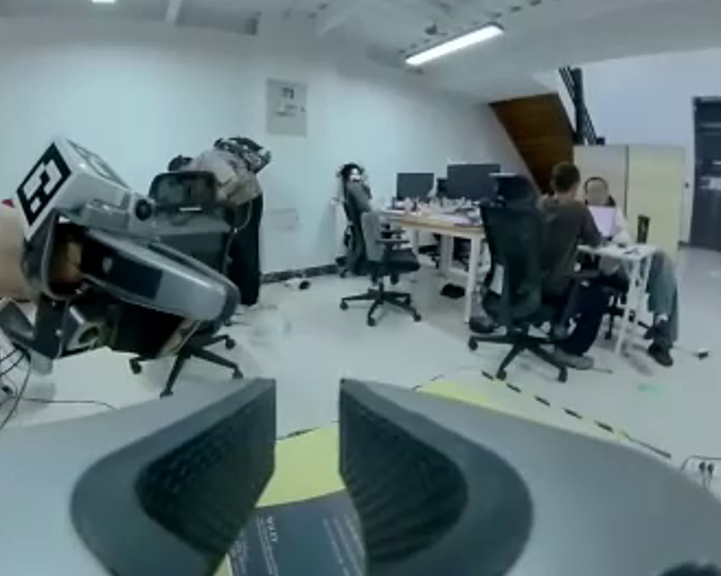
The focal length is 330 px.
Which object lies further away from the lens, the spot at (x=542, y=292) or the spot at (x=329, y=259)?
Answer:
spot at (x=329, y=259)
How far from the camera would you say the spot at (x=459, y=3) is in cm?
Answer:
259
Please give distance of the spot at (x=459, y=3) from the spot at (x=180, y=220). In cm, please.
Answer:
339
What's the distance to the spot at (x=272, y=242) from the camera position in cm?
Answer:
343
I'd like the distance from the camera to the spot at (x=180, y=220). In cm, please.
Answer:
131
Estimate, in the real 3D scene, the distance from the spot at (x=542, y=292) to the spot at (x=329, y=259). In cm, please.
Answer:
256
Estimate depth: the spot at (x=191, y=222). In cm, please.
Answer:
135
Next, the distance between the spot at (x=272, y=242) and the spot at (x=191, y=222). In cm, please.
Answer:
210
